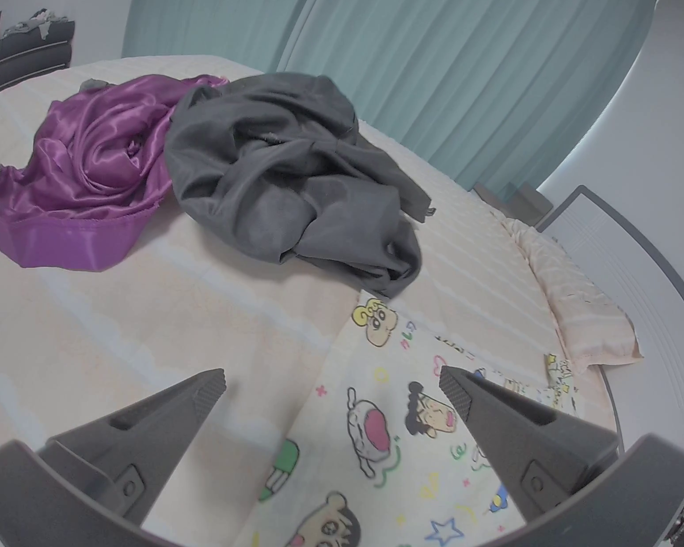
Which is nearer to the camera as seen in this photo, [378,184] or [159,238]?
[159,238]

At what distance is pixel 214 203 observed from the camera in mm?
126

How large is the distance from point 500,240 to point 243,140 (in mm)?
810

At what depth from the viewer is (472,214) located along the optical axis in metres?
0.691

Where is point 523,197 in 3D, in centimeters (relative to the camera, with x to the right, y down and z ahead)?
(116.9, -46.8, 119.0)

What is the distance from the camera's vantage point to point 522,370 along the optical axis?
27.7 centimetres

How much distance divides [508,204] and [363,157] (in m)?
1.564

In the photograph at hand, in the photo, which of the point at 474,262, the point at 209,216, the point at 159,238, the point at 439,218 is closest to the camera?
the point at 209,216

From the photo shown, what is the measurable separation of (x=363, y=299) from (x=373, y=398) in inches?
3.14

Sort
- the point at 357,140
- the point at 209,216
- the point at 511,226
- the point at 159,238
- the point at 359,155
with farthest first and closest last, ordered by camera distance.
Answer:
the point at 511,226, the point at 357,140, the point at 359,155, the point at 159,238, the point at 209,216

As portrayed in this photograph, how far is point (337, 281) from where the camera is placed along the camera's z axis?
216mm

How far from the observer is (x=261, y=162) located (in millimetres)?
137

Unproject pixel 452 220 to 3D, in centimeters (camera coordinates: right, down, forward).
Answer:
(27.2, -12.8, 52.3)

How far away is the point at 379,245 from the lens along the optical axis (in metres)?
0.187

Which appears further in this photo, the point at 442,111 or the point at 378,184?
the point at 442,111

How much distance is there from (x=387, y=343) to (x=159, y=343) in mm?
171

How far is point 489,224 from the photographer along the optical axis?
29.49 inches

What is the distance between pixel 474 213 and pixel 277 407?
837 mm

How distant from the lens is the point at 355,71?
0.967 m

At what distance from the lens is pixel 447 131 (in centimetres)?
110.2

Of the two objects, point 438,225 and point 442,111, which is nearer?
point 438,225

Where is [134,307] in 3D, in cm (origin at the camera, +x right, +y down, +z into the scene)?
(-13.6, 2.4, 11.6)

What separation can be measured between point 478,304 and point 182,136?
0.407 m
